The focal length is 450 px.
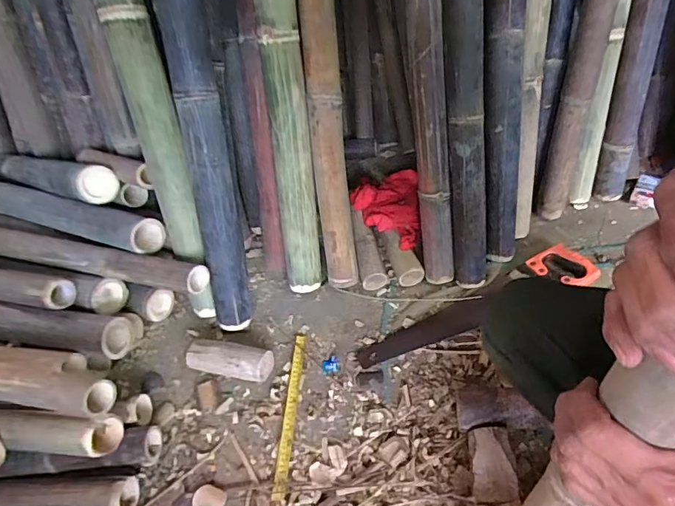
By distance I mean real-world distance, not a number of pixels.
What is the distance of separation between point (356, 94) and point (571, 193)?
2.001 feet

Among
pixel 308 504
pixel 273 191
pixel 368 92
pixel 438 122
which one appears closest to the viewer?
pixel 308 504

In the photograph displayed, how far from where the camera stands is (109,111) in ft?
3.283

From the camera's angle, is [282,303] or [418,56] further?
[282,303]

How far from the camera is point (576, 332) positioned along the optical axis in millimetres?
403

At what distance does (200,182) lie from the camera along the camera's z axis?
82.3 cm

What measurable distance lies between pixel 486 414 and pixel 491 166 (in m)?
0.446

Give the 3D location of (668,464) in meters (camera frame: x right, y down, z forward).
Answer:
(0.188, 0.121, 0.233)

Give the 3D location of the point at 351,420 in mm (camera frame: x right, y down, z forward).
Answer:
(28, 291, 789)

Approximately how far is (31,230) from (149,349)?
0.372 meters

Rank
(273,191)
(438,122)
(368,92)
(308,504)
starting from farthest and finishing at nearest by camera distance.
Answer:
(368,92) → (273,191) → (438,122) → (308,504)

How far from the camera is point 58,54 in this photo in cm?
104.9

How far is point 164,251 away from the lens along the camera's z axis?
97.0 centimetres

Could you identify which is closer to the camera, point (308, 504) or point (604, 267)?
point (308, 504)

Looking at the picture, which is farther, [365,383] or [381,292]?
[381,292]

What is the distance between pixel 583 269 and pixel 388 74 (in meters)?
0.692

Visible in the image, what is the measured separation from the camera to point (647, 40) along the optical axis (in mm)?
781

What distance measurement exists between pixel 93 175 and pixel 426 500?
828mm

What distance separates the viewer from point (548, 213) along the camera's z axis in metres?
0.962

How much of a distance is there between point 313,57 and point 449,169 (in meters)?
0.310

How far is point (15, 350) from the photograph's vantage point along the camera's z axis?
2.901ft

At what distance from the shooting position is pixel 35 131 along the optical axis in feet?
4.077

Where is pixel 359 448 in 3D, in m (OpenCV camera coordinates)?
(0.040, 0.324, 0.753)
